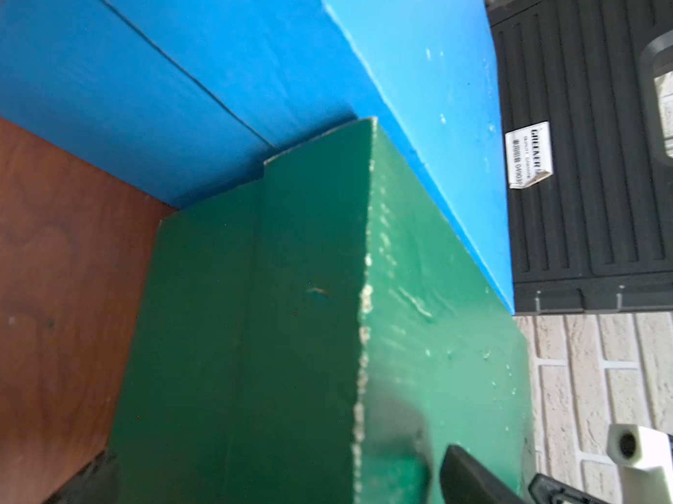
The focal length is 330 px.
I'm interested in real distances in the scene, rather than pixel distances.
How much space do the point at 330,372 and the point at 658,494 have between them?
1.084 feet

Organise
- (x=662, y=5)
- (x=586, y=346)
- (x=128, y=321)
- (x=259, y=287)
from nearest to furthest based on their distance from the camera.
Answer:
(x=259, y=287) < (x=128, y=321) < (x=662, y=5) < (x=586, y=346)

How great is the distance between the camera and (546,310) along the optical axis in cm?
41.6

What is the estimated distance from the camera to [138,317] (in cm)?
13.7

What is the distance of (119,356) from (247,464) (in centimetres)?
8.6

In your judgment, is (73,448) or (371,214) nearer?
(371,214)

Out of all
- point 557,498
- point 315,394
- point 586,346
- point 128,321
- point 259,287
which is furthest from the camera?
point 586,346

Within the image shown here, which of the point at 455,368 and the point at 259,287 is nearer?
the point at 259,287

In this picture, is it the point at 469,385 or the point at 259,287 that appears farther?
the point at 469,385

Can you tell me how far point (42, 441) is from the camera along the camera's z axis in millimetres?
102

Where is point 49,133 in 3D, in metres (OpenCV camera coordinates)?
(-0.110, -0.043, 0.111)

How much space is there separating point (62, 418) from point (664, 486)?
1.291 feet

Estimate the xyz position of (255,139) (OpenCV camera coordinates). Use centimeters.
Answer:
(-2.9, -3.6, 11.2)

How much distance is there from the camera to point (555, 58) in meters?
0.43

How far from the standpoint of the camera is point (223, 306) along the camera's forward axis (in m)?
0.11

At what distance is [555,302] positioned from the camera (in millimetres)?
409

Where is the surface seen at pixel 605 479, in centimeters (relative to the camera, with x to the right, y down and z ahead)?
(45.0, 36.6, 61.9)

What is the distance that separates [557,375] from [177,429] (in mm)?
762

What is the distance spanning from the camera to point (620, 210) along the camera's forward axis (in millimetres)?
386

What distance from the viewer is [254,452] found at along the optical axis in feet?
0.27

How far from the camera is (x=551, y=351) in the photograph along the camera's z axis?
69.7 cm

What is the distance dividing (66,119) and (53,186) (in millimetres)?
28

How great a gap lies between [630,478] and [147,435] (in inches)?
14.66
